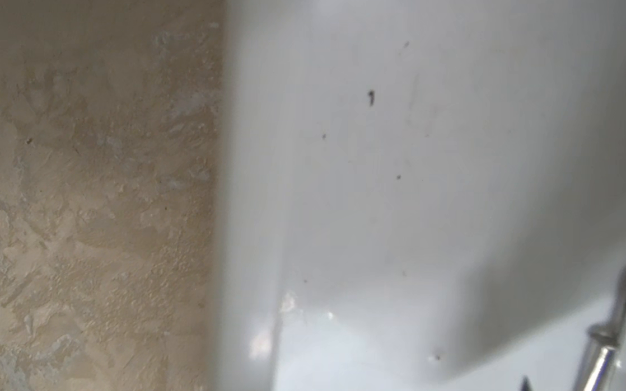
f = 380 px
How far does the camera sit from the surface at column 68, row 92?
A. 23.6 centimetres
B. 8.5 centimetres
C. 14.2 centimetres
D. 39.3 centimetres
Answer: C. 14.2 centimetres
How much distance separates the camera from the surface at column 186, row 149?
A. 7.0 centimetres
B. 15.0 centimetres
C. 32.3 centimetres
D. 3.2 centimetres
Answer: B. 15.0 centimetres
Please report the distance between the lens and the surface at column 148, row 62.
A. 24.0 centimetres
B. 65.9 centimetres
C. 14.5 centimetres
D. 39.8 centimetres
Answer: C. 14.5 centimetres
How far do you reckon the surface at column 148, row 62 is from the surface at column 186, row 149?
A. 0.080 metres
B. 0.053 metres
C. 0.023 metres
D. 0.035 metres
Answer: D. 0.035 metres
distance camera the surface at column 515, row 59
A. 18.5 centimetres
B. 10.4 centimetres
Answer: B. 10.4 centimetres
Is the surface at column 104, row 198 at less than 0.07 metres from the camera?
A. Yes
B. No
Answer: B. No
